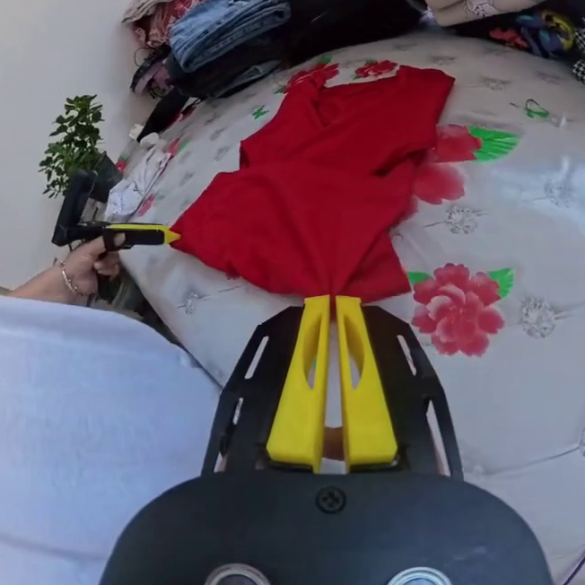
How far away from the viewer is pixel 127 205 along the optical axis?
69.6 centimetres

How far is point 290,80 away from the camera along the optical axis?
1.692 feet

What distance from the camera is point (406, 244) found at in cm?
23.3

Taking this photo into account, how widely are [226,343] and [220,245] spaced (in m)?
0.13

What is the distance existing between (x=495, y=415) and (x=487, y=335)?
68mm

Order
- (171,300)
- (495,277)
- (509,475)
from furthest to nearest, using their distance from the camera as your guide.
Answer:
1. (171,300)
2. (495,277)
3. (509,475)

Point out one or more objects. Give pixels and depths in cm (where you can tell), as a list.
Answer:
- bed [571, 225]
- potted plant [74, 139]
- red long sleeve [312, 187]: 28.1 cm

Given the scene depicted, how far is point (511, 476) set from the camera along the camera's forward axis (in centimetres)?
11.6

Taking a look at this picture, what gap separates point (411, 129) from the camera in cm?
26.1

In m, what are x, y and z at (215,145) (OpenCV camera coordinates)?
(-0.198, -0.363, 0.560)

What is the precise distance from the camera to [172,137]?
0.81 m

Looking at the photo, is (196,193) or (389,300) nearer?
(389,300)

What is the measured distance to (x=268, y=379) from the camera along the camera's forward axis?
0.08 meters

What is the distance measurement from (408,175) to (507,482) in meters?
0.32

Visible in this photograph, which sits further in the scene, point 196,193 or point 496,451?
point 196,193

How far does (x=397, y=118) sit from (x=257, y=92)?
0.49m

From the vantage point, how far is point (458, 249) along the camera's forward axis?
20.3 centimetres

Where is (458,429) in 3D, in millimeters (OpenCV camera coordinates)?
(132, 111, 156)
